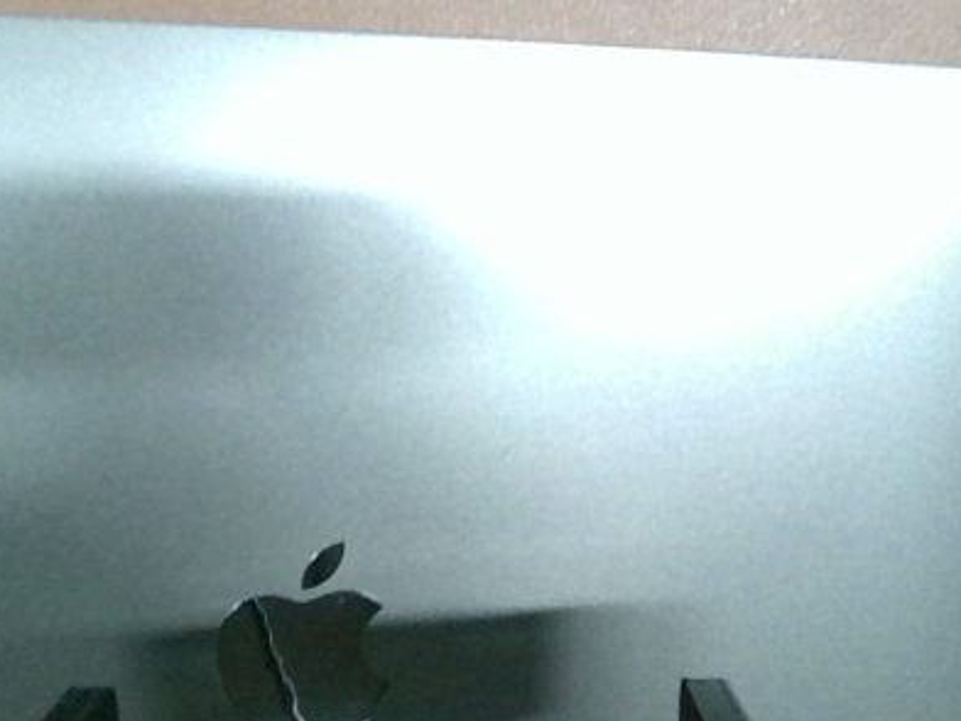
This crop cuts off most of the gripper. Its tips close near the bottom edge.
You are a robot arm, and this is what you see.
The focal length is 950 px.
<question>In which direction and by how much should the end effector translate sideways to align with the dark apple logo in cm? Answer in JSON. Use signs: + is right.</question>
<answer>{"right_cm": -1.9}</answer>
<question>How far above or below the gripper's pointing line does the lid sit in the in-hand camera in cm? Answer in JSON. Count up as positive.</question>
<answer>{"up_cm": 6.7}</answer>
<question>how far do the fingers have to go forward to get to the dark apple logo
(Unit: cm) Answer in JSON.</question>
<answer>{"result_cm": 1.0}</answer>
<question>vertical offset, wrist-cam image, gripper line to the dark apple logo
(Unit: cm) Answer in JSON. Use signs: + is up.</question>
<answer>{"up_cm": 0.8}</answer>
